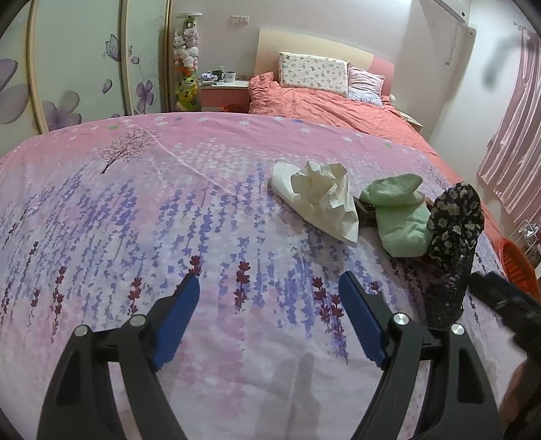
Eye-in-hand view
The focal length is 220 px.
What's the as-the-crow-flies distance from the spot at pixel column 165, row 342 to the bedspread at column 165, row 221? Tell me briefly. I'd say 13.6cm.
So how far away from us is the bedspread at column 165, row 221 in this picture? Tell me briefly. Somewhere near 18.2cm.
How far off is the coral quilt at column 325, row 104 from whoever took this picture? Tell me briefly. Close to 142.4cm.
